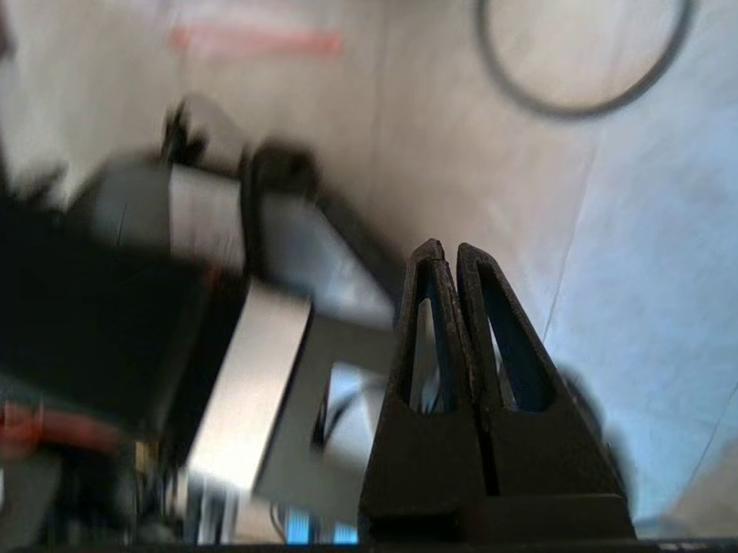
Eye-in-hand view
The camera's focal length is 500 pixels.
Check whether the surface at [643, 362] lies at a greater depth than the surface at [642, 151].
Yes
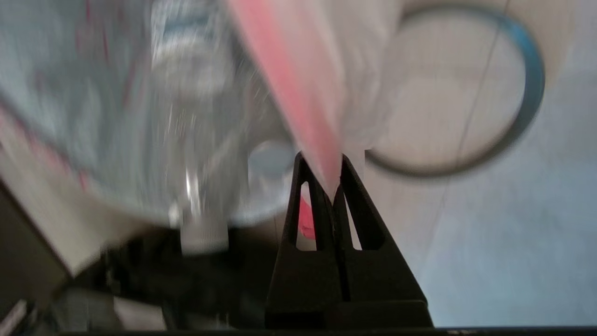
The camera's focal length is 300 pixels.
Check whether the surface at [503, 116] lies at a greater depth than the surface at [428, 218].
No
